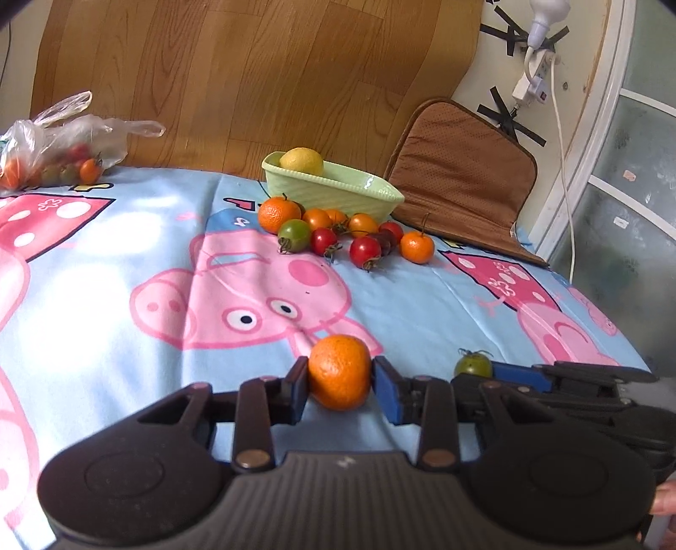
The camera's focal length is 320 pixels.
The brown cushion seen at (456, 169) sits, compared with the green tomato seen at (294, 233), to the right in the photo.
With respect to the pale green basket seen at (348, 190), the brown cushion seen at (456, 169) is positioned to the right in the frame.
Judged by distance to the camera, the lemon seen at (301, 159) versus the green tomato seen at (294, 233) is farther.
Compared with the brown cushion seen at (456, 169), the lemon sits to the left in the photo.
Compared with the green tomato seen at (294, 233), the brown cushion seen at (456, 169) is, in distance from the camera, farther.
